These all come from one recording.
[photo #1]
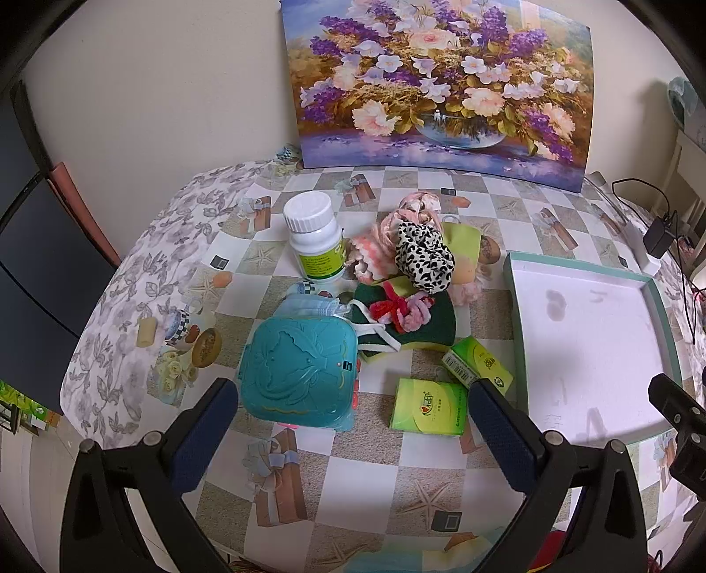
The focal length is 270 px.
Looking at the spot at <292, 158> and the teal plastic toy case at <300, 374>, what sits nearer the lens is the teal plastic toy case at <300, 374>.
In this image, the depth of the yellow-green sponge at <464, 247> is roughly 11.6 inches.
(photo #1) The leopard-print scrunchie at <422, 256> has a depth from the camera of 9.0 inches.
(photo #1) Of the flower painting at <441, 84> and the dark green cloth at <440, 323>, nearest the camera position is the dark green cloth.
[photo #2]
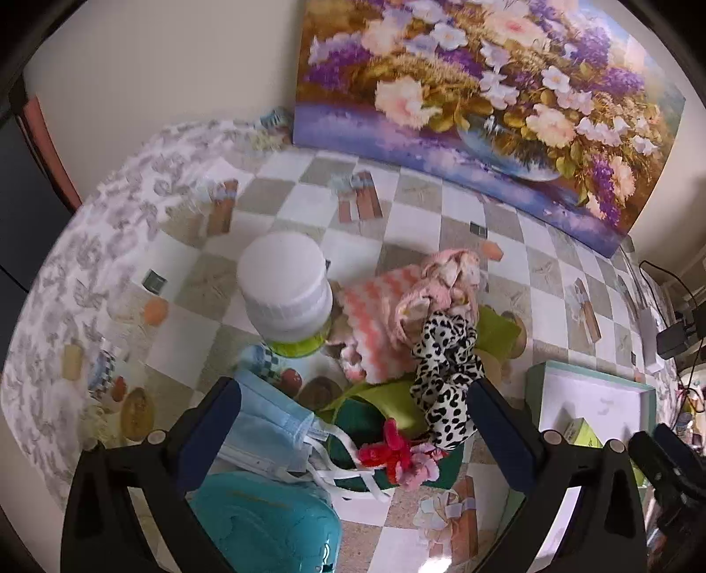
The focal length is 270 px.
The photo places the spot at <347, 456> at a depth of 6.3 inches.
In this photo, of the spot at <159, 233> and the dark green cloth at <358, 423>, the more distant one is the spot at <159, 233>.
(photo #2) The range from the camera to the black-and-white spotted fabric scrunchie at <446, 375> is 6.3 inches.
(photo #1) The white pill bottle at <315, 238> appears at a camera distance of 10.6 inches.
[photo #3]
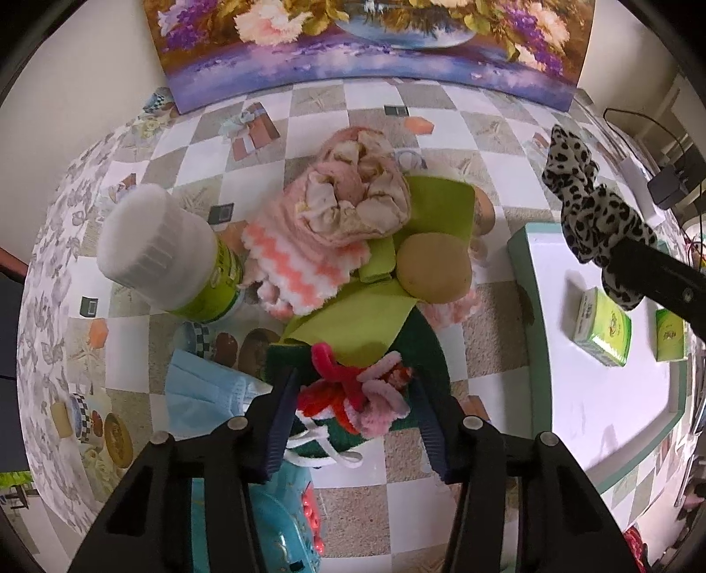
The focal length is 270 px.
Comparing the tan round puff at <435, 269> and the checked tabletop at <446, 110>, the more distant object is the checked tabletop.
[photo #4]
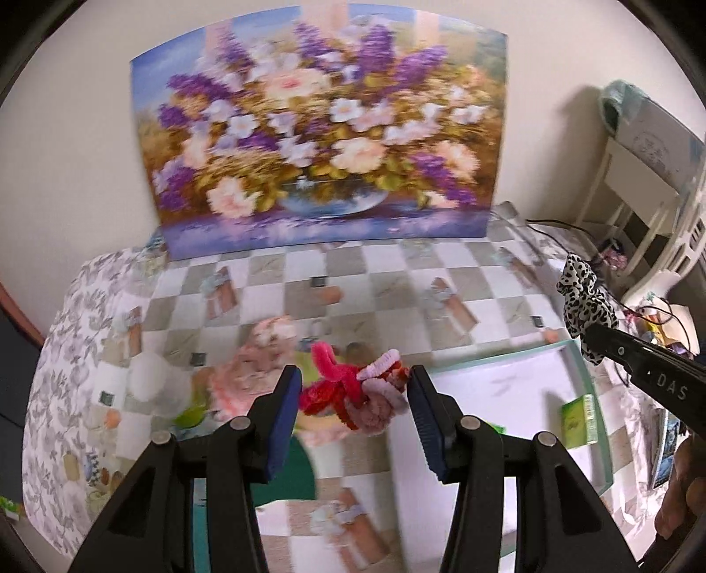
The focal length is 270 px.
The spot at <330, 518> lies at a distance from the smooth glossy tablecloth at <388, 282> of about 12.4 inches.
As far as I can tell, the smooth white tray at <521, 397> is 11.0 inches from the camera.
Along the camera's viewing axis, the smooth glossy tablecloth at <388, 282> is 15.3 inches out.
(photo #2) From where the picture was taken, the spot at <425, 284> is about 7.6 inches away.
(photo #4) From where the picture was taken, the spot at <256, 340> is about 10.6 inches away.
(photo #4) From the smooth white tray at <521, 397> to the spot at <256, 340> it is 12.8 inches.
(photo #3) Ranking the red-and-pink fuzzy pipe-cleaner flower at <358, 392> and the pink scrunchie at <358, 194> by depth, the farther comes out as the pink scrunchie.
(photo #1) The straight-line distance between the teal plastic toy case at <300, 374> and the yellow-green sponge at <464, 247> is 9.3 inches.
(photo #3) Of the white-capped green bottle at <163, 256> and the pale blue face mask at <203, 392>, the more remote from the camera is the pale blue face mask.
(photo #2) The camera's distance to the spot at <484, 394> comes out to 3.7 inches.
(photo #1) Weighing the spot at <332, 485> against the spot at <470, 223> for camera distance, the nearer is the spot at <332, 485>.
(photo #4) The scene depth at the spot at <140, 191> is 15.1 inches.
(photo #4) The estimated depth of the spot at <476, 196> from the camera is 16.1 inches.
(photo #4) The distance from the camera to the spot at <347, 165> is 14.4 inches.
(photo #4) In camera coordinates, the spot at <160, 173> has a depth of 12.7 inches.
